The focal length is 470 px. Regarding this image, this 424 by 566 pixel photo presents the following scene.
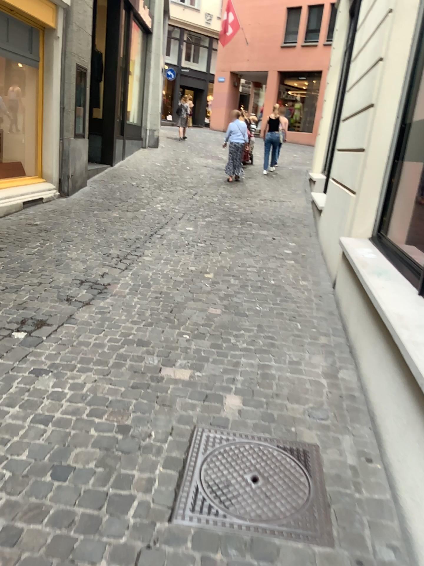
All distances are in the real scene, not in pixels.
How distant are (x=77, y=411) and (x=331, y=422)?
4.18 ft

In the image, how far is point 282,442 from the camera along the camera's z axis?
222 cm

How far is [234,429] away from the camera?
2275 mm

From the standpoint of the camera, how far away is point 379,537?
5.68 feet

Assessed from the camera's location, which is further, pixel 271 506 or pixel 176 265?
pixel 176 265

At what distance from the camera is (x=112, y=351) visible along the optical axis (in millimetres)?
2928

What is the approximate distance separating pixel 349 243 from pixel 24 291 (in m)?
2.67

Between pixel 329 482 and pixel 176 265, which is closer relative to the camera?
pixel 329 482

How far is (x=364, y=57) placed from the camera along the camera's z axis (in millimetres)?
4359

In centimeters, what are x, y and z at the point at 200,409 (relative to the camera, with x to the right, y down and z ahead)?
(-5, 67, 240)

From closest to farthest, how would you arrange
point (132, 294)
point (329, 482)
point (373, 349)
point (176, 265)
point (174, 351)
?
point (329, 482) → point (373, 349) → point (174, 351) → point (132, 294) → point (176, 265)

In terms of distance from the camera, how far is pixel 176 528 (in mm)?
1676

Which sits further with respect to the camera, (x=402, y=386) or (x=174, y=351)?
(x=174, y=351)

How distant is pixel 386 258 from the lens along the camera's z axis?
3.52 metres

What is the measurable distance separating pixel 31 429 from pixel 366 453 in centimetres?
155

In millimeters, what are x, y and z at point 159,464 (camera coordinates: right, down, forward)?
(-221, 792, 1986)

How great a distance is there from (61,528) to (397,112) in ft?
12.6

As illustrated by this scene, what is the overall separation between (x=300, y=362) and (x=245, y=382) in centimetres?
48

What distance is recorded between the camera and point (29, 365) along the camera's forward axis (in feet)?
8.87

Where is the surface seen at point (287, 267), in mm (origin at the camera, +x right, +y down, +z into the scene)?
(797, -97, 4930)

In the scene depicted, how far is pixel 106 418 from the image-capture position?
7.40 ft

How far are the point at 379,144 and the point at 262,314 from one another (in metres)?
1.80

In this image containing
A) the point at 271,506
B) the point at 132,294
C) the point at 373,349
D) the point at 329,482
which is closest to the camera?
the point at 271,506
